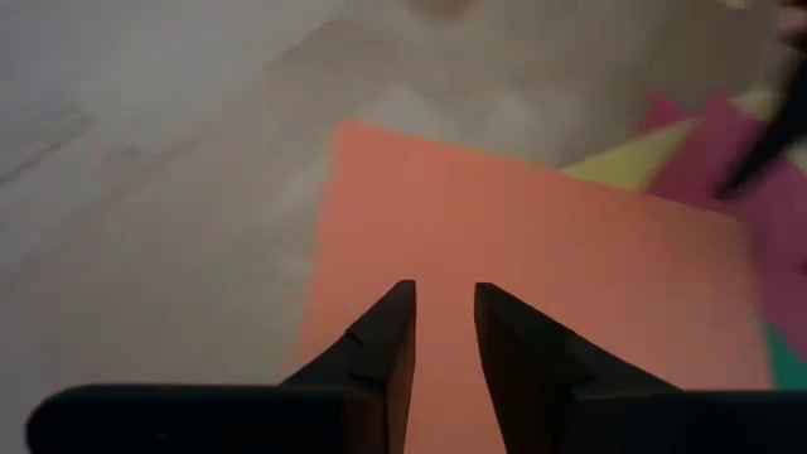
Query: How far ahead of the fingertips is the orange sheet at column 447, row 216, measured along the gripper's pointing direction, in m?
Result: Roughly 0.075 meters
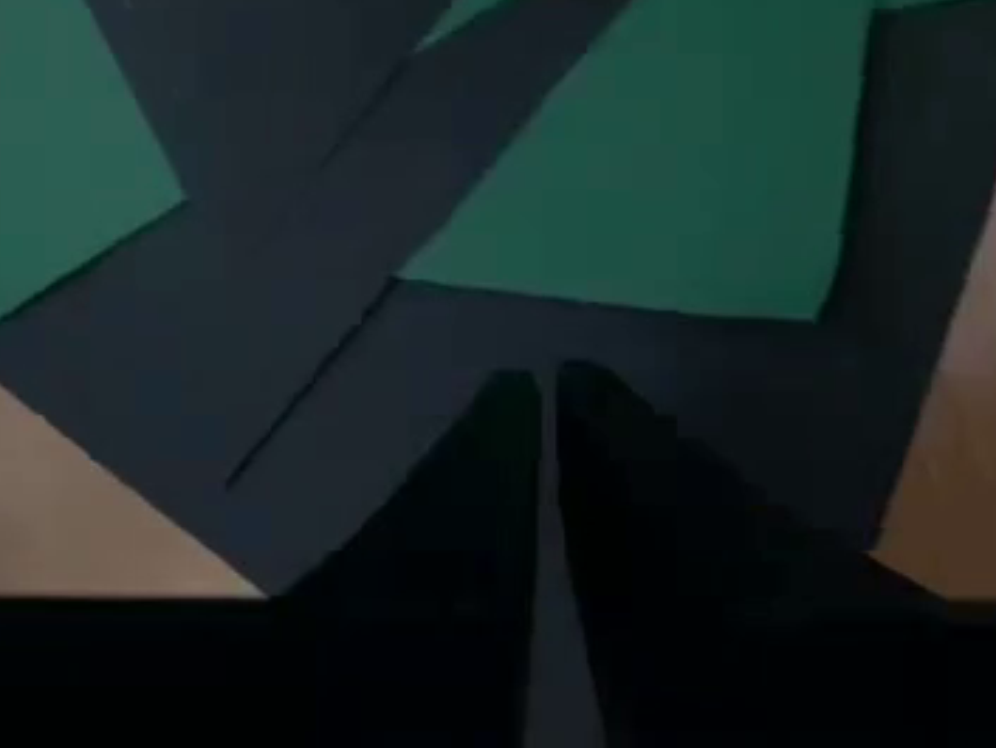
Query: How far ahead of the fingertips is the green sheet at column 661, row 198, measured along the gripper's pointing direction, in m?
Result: Roughly 0.028 meters
